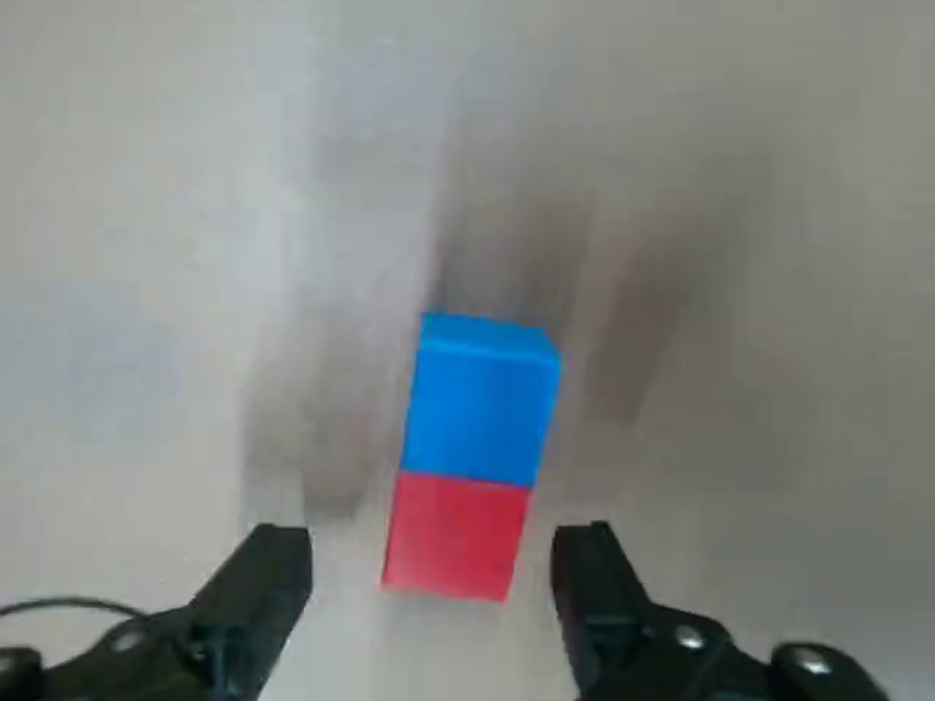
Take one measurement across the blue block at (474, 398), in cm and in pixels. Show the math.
Physical size ≈ 3.4 cm
Edges: (412, 389), (551, 410)
Apparent size = √((551 − 412)² + (410 − 389)²) = 141 px
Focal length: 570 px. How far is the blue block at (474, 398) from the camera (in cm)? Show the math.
Depth = focal length × physical size ÷ apparent size = 570 × 3.4 ÷ 141 = 13.7 cm
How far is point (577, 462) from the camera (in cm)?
18.2
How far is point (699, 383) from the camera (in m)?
0.176
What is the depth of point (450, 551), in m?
0.147
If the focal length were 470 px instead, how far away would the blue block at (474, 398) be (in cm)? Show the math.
Depth = focal length × physical size ÷ apparent size = 470 × 3.4 ÷ 141 = 11.3 cm
